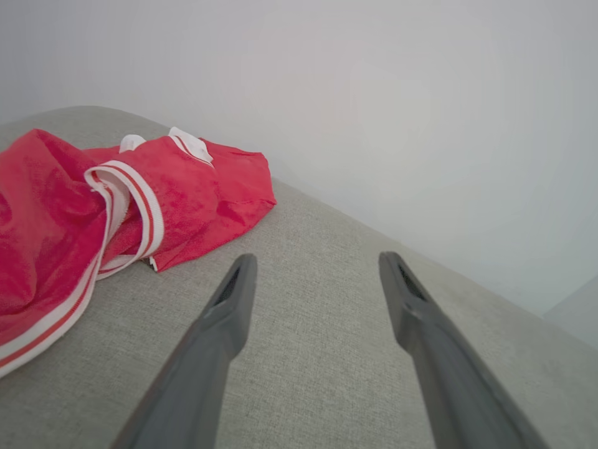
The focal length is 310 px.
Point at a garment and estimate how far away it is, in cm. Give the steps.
Position in the image: (48, 218)
Endpoints: (14, 142), (96, 281)
Size in pixels = sqrt((96 - 14)**2 + (281 - 142)**2) = 161 px
True size ~ 9.9 cm
Depth = focal length * true size / size in pixels = 310 * 9.9 / 161 = 19.1 cm
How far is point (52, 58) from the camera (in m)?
0.55
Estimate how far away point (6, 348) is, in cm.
15.1
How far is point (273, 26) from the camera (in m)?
0.47
